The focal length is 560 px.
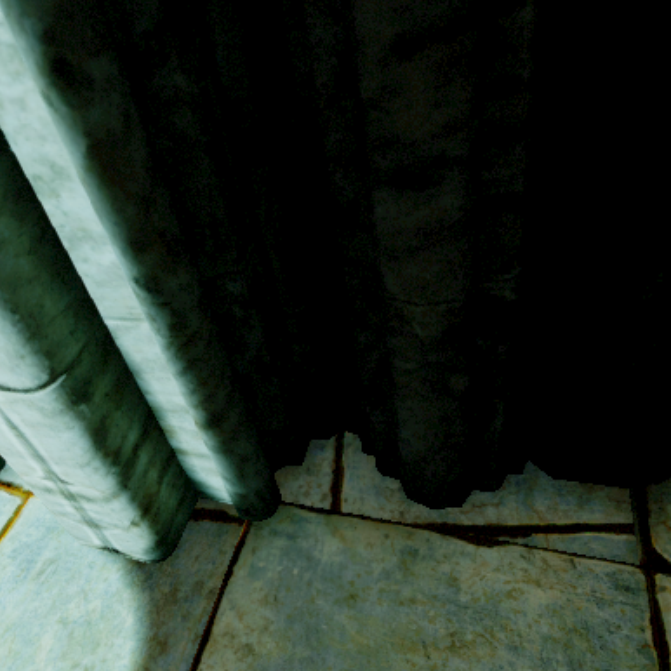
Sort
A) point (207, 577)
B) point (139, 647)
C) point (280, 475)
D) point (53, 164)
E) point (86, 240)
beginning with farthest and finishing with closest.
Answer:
1. point (280, 475)
2. point (207, 577)
3. point (139, 647)
4. point (86, 240)
5. point (53, 164)

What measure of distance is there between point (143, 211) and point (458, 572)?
928 millimetres

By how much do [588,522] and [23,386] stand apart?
113 cm

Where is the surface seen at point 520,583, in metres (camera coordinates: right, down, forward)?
(0.35, 0.48, 1.15)

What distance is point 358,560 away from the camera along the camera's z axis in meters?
1.21

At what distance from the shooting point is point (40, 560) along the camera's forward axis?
1.29 meters

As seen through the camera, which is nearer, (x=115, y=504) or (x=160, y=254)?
(x=160, y=254)

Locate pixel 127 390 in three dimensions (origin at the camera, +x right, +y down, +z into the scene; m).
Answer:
(-0.42, 0.11, 1.07)

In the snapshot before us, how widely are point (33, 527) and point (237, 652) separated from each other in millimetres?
673

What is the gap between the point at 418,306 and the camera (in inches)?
35.8

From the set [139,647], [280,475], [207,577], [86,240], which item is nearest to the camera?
[86,240]

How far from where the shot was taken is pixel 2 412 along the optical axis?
3.05 ft

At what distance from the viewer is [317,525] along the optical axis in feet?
4.19

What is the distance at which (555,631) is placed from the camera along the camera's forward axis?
108 centimetres

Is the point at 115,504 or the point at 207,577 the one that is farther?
the point at 207,577

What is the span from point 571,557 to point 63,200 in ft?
3.76

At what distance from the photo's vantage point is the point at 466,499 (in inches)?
51.2

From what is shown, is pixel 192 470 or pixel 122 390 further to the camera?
pixel 192 470

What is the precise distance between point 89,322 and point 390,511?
0.79 meters

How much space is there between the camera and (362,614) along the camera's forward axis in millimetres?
1123

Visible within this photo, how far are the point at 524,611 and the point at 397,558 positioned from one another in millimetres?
246

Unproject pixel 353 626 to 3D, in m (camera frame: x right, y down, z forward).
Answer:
(0.03, 0.57, 1.11)

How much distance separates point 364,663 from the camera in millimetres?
1057
